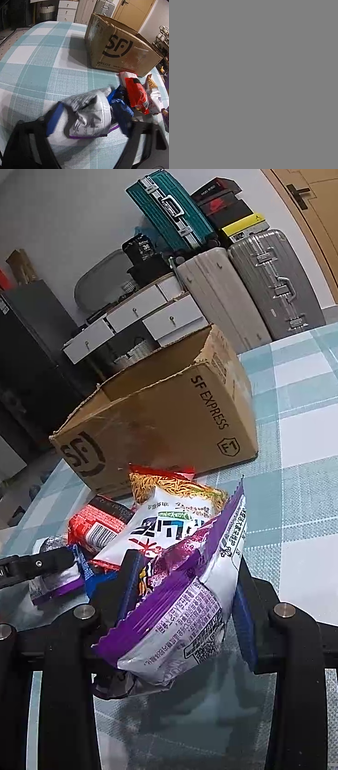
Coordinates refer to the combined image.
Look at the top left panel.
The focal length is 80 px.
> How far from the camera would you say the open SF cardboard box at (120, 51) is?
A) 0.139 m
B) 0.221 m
A
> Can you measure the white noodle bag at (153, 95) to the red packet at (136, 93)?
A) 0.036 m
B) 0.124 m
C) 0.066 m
C
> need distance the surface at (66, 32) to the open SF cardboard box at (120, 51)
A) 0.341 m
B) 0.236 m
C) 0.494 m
B
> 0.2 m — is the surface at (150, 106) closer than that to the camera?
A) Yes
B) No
A
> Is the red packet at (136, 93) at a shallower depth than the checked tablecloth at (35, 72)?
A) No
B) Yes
B
